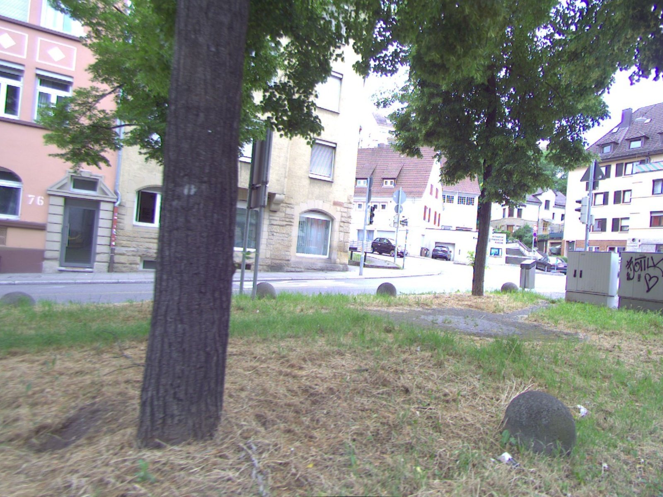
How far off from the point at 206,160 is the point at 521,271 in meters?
11.9

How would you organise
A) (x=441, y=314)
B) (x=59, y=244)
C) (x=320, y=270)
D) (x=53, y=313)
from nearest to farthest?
(x=53, y=313), (x=441, y=314), (x=59, y=244), (x=320, y=270)

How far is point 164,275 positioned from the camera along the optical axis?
94.4 inches

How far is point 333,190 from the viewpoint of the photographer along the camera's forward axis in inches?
774

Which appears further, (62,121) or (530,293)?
(530,293)

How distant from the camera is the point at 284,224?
733 inches

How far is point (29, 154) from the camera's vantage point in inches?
573

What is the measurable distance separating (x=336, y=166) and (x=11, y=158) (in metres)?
12.2

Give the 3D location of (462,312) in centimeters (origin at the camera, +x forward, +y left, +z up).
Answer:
(763, -250, -116)

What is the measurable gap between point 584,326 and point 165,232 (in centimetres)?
699

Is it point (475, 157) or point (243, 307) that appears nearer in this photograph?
point (243, 307)

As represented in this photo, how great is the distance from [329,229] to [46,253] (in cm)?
1112

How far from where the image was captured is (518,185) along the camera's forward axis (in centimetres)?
867

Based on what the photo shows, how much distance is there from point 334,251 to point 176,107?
1743cm

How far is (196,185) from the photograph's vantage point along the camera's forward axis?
2.44 metres

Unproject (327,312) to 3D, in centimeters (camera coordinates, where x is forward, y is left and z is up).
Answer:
(586, 6, -88)

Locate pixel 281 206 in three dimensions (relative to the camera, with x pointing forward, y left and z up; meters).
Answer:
(18.53, 2.21, 1.80)

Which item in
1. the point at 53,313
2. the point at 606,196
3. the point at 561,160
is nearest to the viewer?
the point at 53,313

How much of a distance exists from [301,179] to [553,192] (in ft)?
205

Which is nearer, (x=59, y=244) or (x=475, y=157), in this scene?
(x=475, y=157)

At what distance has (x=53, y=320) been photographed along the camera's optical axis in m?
5.12

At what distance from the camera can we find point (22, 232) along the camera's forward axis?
14530 millimetres

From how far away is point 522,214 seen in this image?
66502 mm
